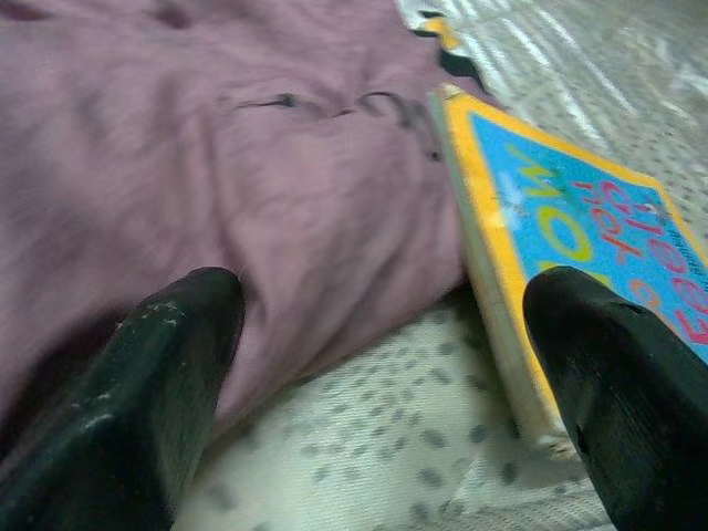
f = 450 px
Tell me how far into the scene the spot at pixel 396,343 sits, measured from the camera.
(a) 8.0 centimetres
(b) 15.1 centimetres
b
Tell me how far into the scene the spot at pixel 332,81 sits, measured from the camera.
(a) 16.2 centimetres
(b) 9.9 centimetres
a
Tell me how far into the scene the spot at pixel 230,183 sits, measured from the camera.
(a) 10.9 centimetres
(b) 6.1 centimetres
a
Tell me how far into the scene the spot at pixel 300,196 sits, measured from the camera.
(a) 19.7 centimetres
(b) 10.6 centimetres
b
Tell me how far into the scene the spot at pixel 69,124 sits, measured from the camera.
(a) 10.0 centimetres
(b) 5.2 centimetres
(c) 1.4 centimetres
(d) 2.7 centimetres
a
Tell me how far into the scene the spot at pixel 290,351 sits, measured from the camera.
(a) 5.9 centimetres
(b) 16.8 centimetres
(c) 10.0 centimetres
(d) 28.4 centimetres
c
So is the spot at pixel 467,427 further from the camera than 9 centimetres, would you say?
(a) No
(b) Yes
b
